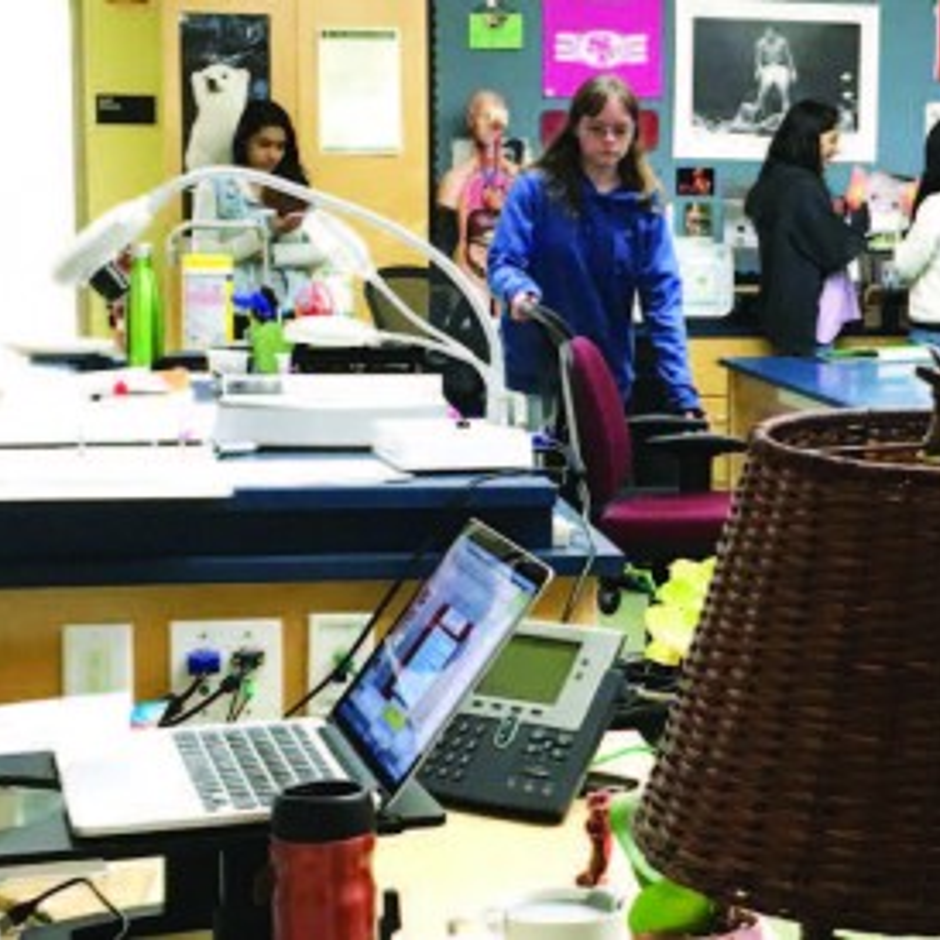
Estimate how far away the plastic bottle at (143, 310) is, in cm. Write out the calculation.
Edge pixels: (139, 254), (145, 367)
Physical size across the line of sight ~ 25.6 cm
Size in the image = sqrt((145 - 139)**2 + (367 - 254)**2) = 113 px
Focal length ~ 2620 px
Depth = focal length * physical size / size in the image = 2620 * 25.6 / 113 = 593.6 cm
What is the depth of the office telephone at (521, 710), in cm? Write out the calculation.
Edge pixels: (602, 627), (479, 814)
Physical size across the line of sight ~ 22.7 cm
Size in the image = sqrt((602 - 479)**2 + (814 - 627)**2) = 224 px
Depth = focal length * physical size / size in the image = 2620 * 22.7 / 224 = 265.5 cm
